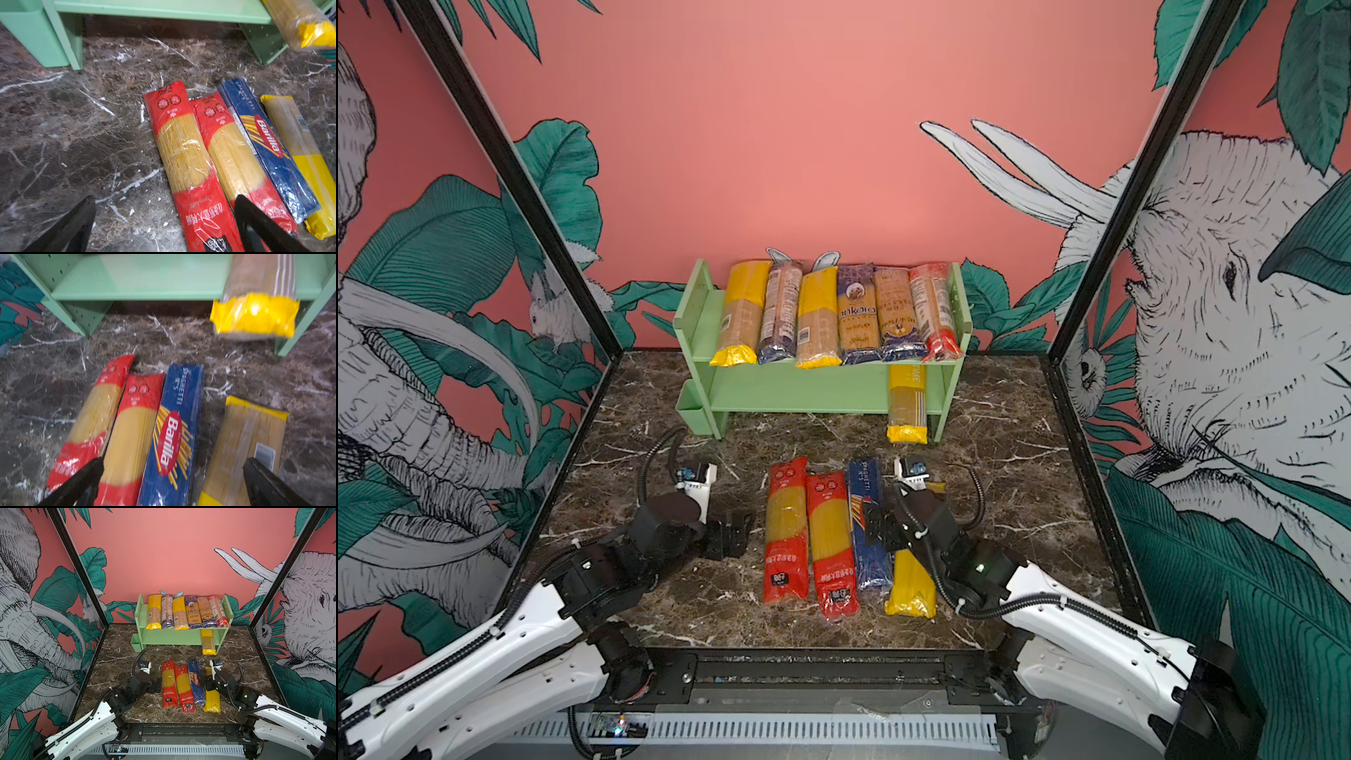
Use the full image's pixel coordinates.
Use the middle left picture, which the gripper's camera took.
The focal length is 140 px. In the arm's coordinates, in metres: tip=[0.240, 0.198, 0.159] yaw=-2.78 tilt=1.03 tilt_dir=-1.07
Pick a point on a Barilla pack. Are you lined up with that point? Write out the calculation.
Barilla pack: at (175, 428)
Spot straight below the gripper: (190, 470)
Offset right in the picture ≈ -0.017 m
Offset up in the picture ≈ 0.050 m
Picture right, in the arm's axes = (cos(yaw), sin(yaw)) = (cos(-2.78), sin(-2.78)) = (-0.935, -0.354)
Picture up, in the arm's axes = (-sin(yaw), cos(yaw)) = (0.354, -0.935)
Move = offset right * picture right + offset up * picture up = -0.017 * (-0.935, -0.354) + 0.050 * (0.354, -0.935) = (0.034, -0.041) m
New position = tip + move = (0.240, 0.198) + (0.034, -0.041) = (0.274, 0.157) m
Length of the move = sqrt(0.034^2 + (-0.041)^2) = 0.053 m
Lined up (within 0.02 m)? 0.053 >= 0.02, so no
